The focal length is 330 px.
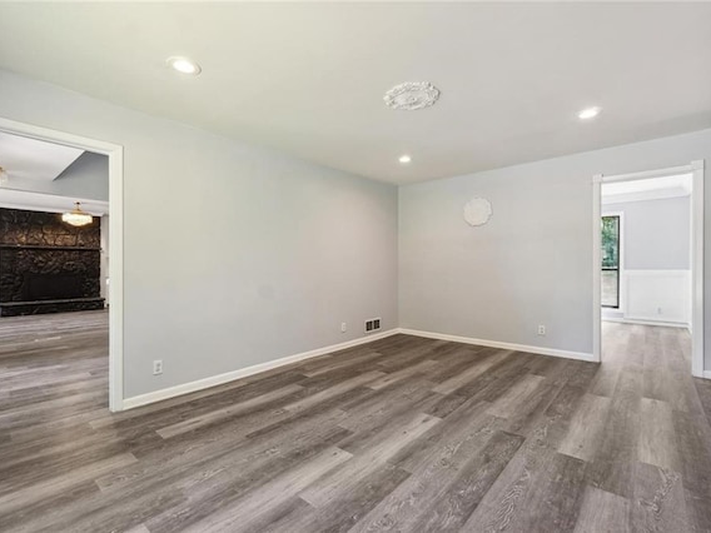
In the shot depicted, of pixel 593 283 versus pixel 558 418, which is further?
pixel 593 283

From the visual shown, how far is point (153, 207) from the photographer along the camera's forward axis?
2.94 meters

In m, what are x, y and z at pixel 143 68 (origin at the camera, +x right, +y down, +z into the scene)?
(-1.42, -1.32, 2.22)

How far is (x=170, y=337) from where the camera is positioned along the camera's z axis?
3051mm

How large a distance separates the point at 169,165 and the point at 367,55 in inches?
81.3

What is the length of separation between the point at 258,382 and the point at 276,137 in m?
2.54

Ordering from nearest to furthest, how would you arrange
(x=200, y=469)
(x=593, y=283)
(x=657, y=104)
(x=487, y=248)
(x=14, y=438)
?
(x=200, y=469) → (x=14, y=438) → (x=657, y=104) → (x=593, y=283) → (x=487, y=248)

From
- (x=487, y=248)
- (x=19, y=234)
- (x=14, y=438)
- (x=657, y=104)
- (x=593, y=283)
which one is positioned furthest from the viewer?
(x=19, y=234)

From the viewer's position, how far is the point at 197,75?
7.59 feet

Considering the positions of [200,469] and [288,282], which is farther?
[288,282]

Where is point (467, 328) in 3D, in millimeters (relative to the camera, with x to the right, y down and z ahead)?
(1683, 932, 5045)

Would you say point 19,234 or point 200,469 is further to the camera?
point 19,234

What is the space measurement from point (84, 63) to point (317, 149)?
7.08 ft

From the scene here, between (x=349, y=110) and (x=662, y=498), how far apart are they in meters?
3.19

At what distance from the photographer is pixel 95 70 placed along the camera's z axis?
225cm

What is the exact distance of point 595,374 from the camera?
11.7 feet

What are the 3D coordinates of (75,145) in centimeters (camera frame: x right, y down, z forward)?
(-218, -94, 259)

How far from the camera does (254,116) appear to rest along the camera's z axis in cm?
298

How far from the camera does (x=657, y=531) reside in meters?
1.47

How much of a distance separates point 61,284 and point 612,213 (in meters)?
13.6

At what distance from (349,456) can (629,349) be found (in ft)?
15.2

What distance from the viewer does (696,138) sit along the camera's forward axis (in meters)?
3.45

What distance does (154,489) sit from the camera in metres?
1.76
